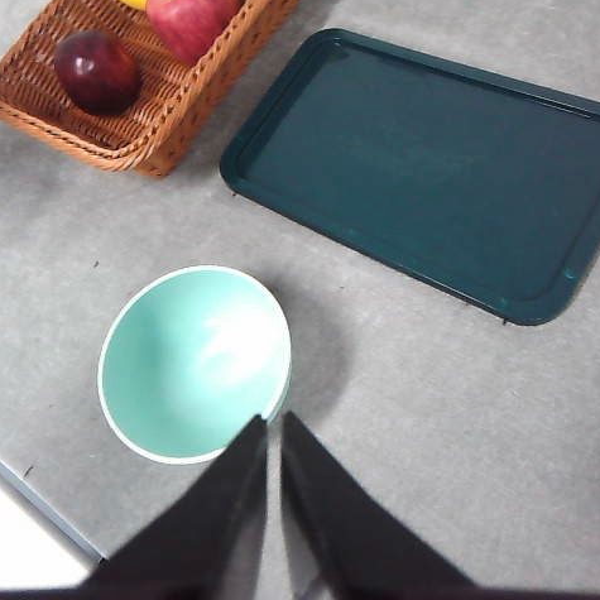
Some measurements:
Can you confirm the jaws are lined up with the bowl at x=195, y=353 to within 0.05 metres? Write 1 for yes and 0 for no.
0
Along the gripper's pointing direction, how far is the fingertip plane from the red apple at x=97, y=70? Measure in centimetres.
38.4 centimetres
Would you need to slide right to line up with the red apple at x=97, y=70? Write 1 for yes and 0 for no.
0
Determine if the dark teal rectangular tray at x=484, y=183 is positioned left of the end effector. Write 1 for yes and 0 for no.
0
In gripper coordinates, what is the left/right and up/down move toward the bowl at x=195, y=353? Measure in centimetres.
left 5.3 centimetres, down 10.8 centimetres
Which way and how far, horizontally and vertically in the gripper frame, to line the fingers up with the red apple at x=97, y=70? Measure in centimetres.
left 13.8 centimetres, up 7.5 centimetres
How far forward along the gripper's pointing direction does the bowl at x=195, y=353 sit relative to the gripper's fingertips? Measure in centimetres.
24.8 centimetres
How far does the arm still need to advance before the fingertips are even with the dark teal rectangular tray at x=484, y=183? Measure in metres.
0.281 metres
